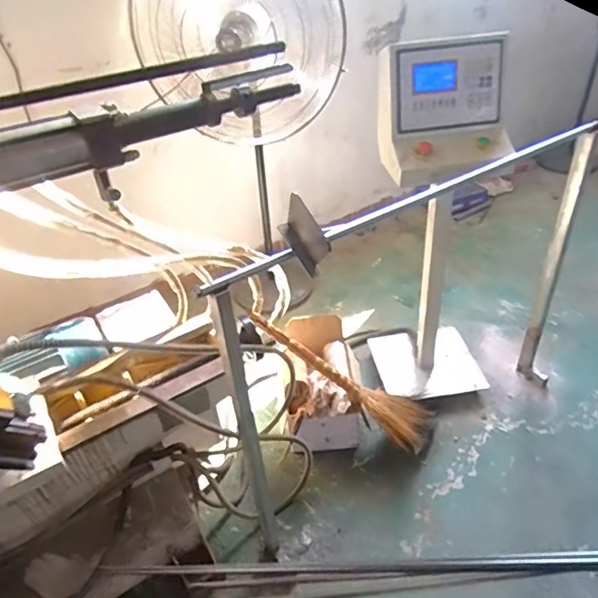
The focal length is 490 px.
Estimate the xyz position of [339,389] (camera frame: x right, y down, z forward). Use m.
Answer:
(0.139, 0.313, 1.708)

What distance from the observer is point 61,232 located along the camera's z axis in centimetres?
130.9

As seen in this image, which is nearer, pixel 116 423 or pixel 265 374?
pixel 116 423

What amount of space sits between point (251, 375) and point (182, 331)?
0.57m

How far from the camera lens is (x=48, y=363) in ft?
4.55

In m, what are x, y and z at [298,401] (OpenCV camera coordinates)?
(-0.001, 0.352, 1.699)

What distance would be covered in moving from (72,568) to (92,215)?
922mm

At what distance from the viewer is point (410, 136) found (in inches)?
55.20

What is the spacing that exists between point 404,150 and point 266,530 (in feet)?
3.99

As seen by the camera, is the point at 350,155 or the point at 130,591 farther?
the point at 350,155

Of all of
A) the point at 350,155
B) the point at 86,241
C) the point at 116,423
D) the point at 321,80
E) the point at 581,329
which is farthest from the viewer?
the point at 350,155

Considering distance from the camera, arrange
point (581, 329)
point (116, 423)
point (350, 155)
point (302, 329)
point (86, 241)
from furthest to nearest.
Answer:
point (350, 155)
point (581, 329)
point (302, 329)
point (86, 241)
point (116, 423)

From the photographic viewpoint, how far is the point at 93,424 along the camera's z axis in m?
1.19

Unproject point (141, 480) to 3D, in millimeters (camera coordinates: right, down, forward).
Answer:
(-417, 478, 1306)

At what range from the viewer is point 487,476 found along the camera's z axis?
1682 millimetres

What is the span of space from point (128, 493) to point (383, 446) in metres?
0.90

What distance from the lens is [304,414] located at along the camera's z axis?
1.62m

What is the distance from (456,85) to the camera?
137.0 centimetres

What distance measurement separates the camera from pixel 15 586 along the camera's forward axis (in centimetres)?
122.5

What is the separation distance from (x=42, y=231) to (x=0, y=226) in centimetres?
10.0

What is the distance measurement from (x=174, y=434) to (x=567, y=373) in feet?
5.21

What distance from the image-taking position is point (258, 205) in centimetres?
230.4

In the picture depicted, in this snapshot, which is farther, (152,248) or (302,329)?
(302,329)
